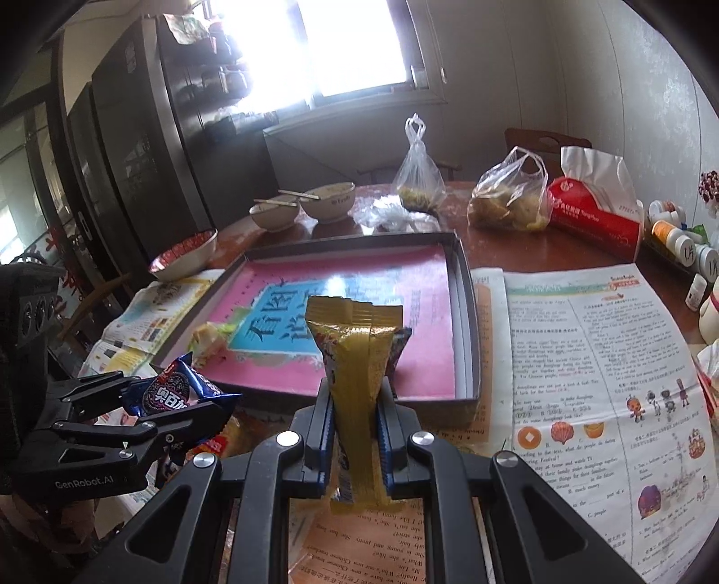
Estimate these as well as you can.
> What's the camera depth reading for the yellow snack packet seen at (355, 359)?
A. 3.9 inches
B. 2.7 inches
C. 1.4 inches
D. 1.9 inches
A
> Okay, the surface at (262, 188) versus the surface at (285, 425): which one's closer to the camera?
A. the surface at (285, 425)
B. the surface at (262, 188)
A
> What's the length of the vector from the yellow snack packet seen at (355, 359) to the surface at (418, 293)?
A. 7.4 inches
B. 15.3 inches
A
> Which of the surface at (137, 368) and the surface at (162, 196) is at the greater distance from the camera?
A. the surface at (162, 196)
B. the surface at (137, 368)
A
